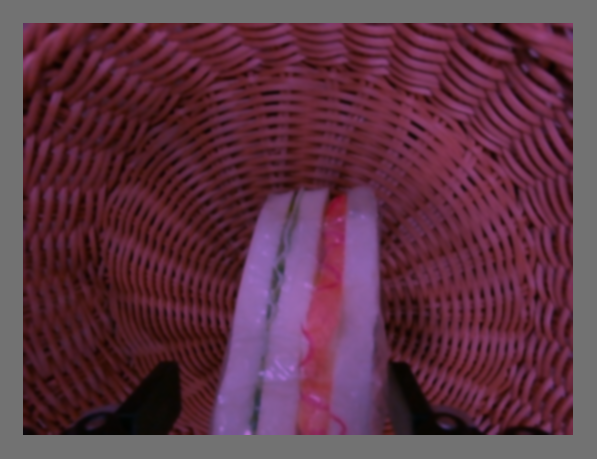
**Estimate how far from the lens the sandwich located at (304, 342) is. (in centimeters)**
Approx. 12.4 cm.

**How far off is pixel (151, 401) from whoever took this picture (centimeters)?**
Approx. 12.4 cm.

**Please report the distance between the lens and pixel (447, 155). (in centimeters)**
Approx. 16.2 cm.

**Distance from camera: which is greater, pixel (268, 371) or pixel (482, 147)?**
Pixel (482, 147).

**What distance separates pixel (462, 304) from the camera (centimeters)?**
Approx. 17.5 cm.

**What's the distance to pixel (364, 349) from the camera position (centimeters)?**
Approx. 12.1 cm.

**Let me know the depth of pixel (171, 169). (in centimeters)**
Approx. 18.5 cm.

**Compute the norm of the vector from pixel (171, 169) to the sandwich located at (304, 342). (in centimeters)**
Approx. 10.8 cm.

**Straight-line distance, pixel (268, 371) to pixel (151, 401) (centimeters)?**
Approx. 3.9 cm.

